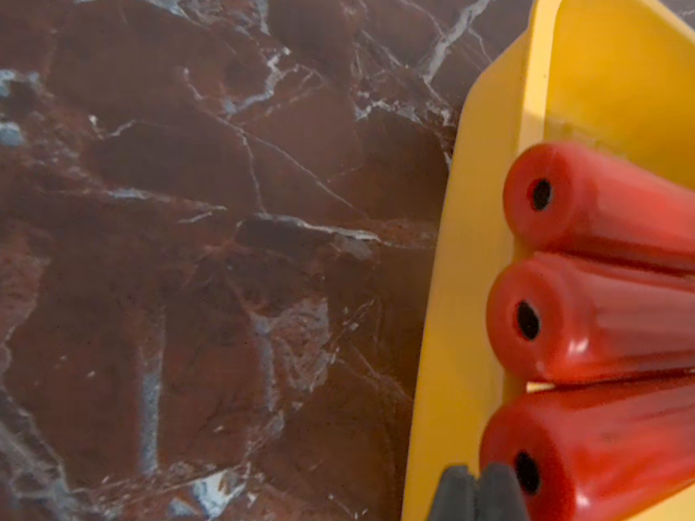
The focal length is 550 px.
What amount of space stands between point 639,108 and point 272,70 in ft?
0.55

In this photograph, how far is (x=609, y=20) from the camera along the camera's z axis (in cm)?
19.3

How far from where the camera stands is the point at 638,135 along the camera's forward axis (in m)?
0.25

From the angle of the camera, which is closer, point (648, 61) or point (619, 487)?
point (619, 487)

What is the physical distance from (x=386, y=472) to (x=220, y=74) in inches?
5.19

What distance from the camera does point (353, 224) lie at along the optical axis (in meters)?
0.20

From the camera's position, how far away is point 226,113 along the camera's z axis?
18.7 cm

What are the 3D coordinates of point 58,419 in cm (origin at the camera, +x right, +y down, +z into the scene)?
(-6.5, 3.4, 15.7)

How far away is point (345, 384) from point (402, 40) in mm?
130

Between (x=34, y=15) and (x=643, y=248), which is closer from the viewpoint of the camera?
(x=643, y=248)

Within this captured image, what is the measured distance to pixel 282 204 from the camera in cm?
18.9

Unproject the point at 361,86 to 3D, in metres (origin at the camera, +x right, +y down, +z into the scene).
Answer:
(0.006, -0.063, 0.211)

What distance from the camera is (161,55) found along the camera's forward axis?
7.18 inches

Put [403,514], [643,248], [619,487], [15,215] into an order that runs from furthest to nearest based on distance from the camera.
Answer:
1. [403,514]
2. [15,215]
3. [643,248]
4. [619,487]

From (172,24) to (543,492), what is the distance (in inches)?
6.56

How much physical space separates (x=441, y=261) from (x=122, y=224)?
94 mm

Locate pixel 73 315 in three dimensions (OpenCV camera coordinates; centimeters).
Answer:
(-6.6, 1.1, 16.2)

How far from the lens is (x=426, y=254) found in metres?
0.21

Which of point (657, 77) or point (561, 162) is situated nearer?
point (561, 162)

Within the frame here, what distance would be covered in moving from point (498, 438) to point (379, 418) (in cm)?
8.6

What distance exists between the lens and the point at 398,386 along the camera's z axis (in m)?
0.19

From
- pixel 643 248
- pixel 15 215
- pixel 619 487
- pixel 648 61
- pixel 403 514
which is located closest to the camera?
pixel 619 487

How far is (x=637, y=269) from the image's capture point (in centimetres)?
12.1
